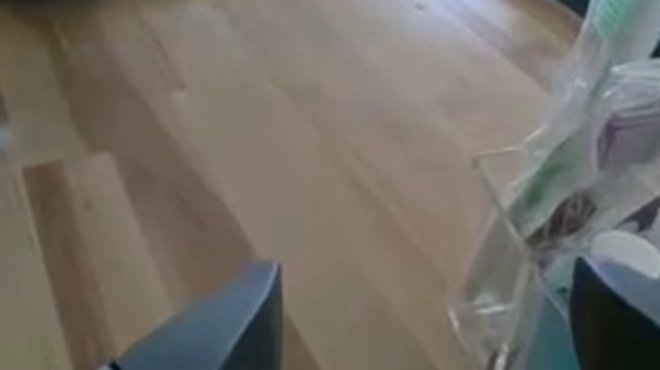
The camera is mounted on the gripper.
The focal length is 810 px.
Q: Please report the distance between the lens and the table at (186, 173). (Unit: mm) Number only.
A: 419
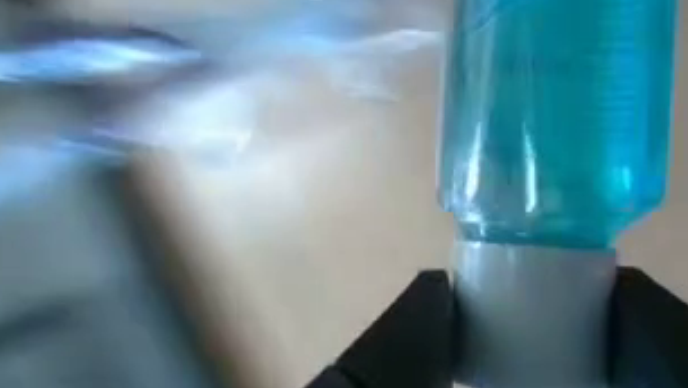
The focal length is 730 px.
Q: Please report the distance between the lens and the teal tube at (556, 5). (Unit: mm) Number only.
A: 85
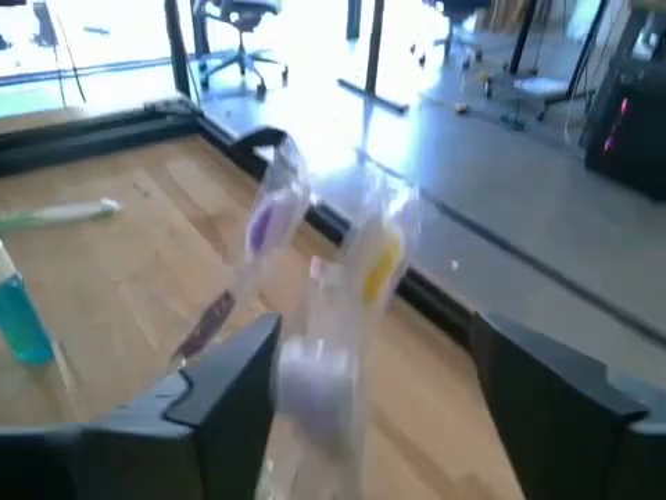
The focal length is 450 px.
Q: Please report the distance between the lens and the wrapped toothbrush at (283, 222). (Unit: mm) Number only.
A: 181
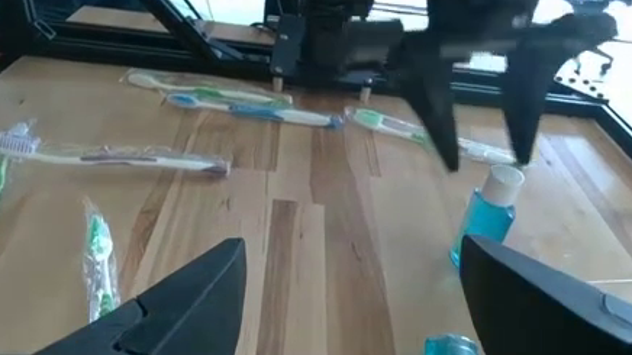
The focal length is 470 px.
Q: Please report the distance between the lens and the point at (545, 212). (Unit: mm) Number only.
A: 442
